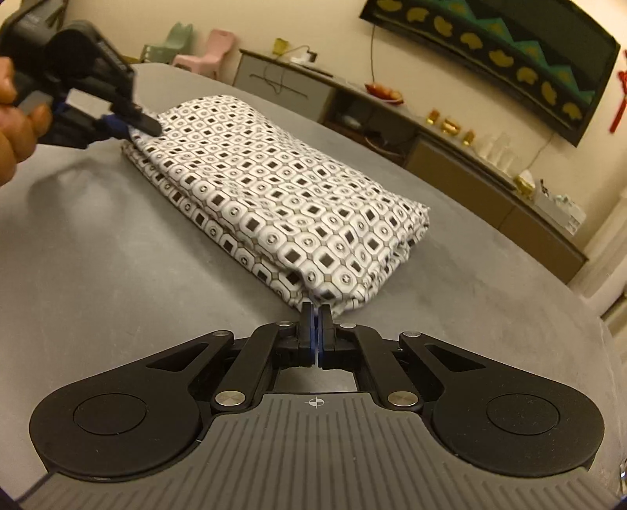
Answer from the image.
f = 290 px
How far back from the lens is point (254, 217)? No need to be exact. roughly 17 centimeters
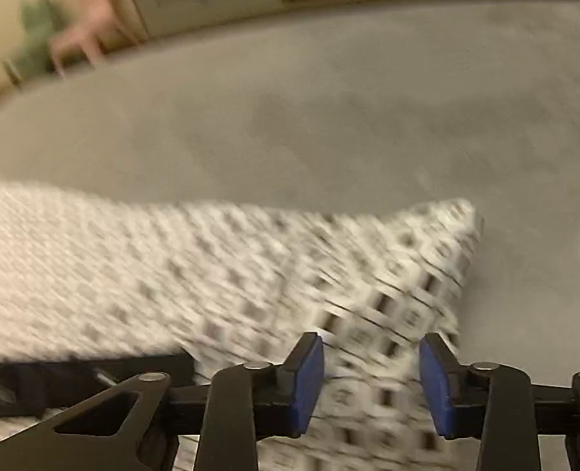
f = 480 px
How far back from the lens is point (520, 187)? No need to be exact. roughly 24 centimeters
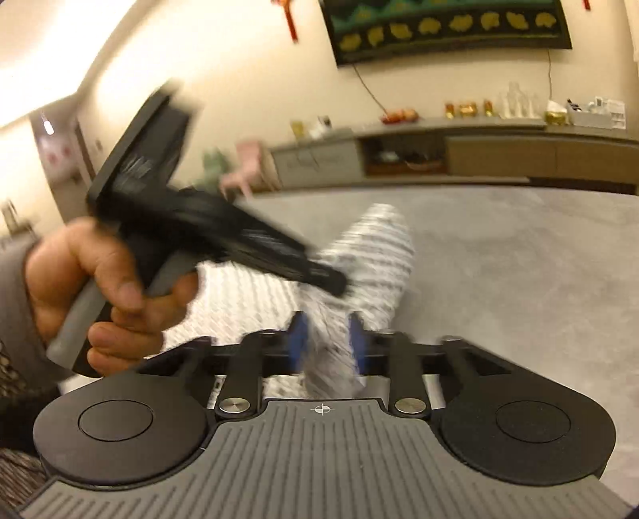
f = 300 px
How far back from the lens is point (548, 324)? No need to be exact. roughly 21 centimeters
